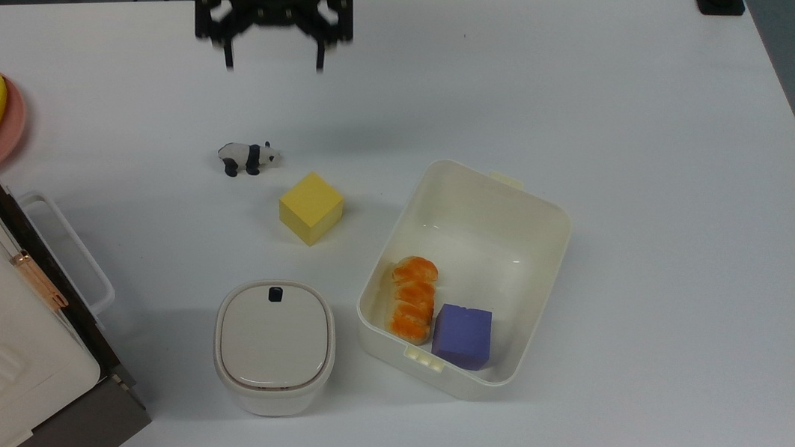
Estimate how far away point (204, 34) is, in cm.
63.6
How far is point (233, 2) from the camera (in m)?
0.603
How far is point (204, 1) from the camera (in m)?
0.599
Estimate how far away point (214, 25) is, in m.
0.641
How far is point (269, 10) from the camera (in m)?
0.611
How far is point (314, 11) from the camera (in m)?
0.636
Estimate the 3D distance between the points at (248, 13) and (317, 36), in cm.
7.2
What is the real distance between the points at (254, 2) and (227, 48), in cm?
6.6
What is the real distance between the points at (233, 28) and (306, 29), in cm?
6.9
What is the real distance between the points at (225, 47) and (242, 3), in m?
0.062
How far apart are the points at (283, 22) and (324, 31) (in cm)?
4.5
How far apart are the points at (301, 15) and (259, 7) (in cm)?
4.0
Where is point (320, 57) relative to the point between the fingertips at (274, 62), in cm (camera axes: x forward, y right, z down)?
-2.3, 4.7, 0.1
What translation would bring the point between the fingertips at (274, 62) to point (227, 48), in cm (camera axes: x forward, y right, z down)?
-3.6, -4.3, -0.4
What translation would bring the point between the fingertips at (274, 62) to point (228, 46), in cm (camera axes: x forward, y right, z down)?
-3.7, -4.2, -0.5
